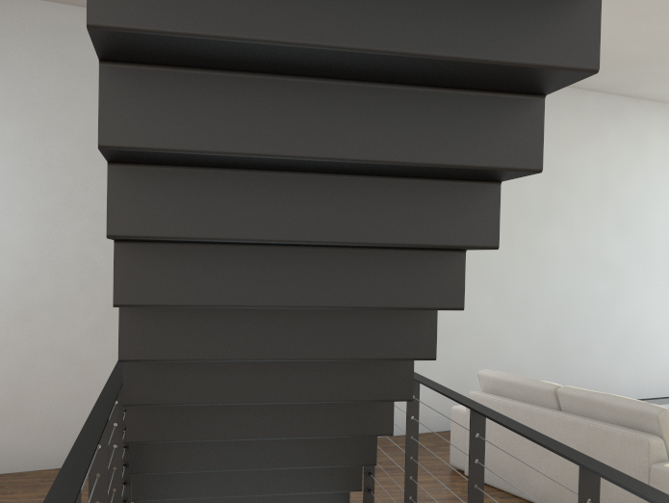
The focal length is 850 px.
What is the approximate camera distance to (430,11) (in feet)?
5.06

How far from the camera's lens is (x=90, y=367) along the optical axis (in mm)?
4611

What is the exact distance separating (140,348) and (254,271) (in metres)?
0.44

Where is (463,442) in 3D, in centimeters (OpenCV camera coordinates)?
(69, 102, 447)

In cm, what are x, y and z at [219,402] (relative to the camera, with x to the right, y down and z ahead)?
(-36, 47, 269)

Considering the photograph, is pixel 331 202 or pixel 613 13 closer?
pixel 331 202

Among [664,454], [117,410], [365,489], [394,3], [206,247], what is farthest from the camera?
[365,489]

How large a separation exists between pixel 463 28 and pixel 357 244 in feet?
2.08

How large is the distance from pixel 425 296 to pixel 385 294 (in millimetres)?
113

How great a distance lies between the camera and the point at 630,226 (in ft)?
20.9

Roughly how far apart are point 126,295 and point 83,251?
2563 millimetres

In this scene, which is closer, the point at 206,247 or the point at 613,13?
the point at 206,247

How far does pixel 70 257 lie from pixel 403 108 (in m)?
3.19

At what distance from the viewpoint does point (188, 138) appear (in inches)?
67.1

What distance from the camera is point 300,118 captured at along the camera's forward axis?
1747 mm

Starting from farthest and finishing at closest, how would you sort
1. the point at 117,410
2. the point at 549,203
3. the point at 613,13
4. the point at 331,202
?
the point at 549,203 → the point at 613,13 → the point at 117,410 → the point at 331,202

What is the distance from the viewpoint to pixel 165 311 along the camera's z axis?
95.2 inches

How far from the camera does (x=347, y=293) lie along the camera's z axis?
226cm

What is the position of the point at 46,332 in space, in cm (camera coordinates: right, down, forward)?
(-148, 42, 451)

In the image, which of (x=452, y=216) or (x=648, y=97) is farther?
(x=648, y=97)

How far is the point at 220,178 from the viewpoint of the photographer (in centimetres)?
196

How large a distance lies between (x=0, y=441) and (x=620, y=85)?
14.9 ft

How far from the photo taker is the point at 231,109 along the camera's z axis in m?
1.72
